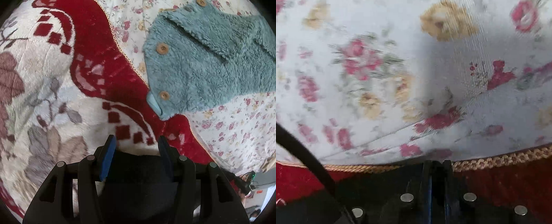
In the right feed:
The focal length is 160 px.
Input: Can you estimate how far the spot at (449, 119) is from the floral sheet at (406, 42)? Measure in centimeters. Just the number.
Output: 6
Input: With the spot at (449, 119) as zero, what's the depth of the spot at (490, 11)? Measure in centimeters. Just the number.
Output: -5
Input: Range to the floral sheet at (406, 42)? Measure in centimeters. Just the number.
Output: 10
